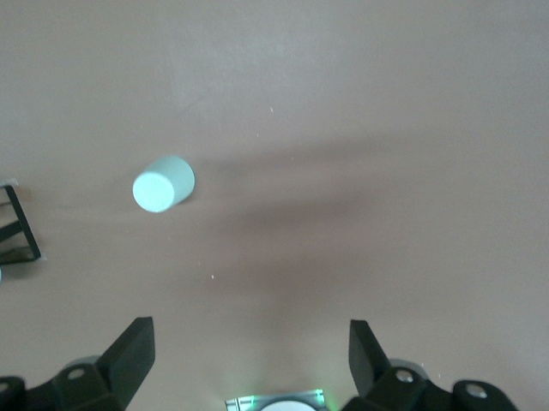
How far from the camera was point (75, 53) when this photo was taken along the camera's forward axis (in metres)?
0.466

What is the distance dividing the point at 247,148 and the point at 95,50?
0.832 feet

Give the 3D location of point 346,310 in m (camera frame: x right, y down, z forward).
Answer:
(0.129, 0.190, 0.606)

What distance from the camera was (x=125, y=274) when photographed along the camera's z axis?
577 millimetres

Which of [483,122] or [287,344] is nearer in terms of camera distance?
[483,122]

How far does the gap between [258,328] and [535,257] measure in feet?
1.665

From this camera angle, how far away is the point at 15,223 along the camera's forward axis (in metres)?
0.519

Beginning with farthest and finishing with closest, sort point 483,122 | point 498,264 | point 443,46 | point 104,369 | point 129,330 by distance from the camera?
1. point 498,264
2. point 483,122
3. point 443,46
4. point 129,330
5. point 104,369

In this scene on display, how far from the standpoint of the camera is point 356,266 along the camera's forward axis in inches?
22.73

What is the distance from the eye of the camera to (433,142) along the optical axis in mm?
511

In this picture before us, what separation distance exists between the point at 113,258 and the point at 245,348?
0.294m

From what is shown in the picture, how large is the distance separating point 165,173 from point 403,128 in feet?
1.172

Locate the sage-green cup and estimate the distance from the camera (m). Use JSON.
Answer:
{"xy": [161, 183], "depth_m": 0.441}

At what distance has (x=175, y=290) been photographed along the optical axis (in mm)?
588

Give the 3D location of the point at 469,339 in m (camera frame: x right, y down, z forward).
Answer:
(0.370, 0.255, 0.630)

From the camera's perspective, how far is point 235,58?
1.547 ft

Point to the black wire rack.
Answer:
(17, 226)

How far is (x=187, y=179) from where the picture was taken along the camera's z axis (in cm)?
50.0

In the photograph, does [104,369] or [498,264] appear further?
[498,264]
